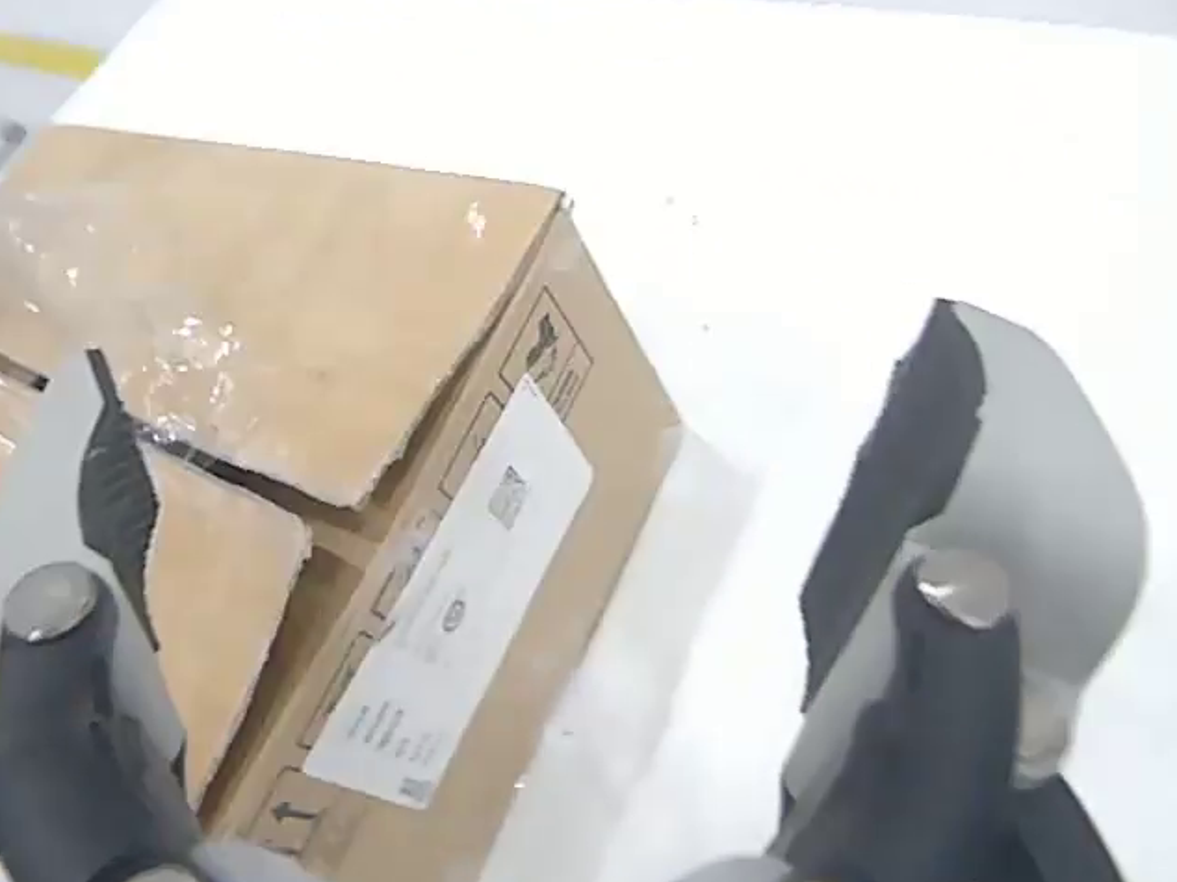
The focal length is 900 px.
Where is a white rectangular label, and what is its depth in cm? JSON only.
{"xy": [450, 596], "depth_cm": 28.4}
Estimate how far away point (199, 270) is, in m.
0.326
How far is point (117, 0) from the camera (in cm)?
233.6
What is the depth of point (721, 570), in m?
0.361
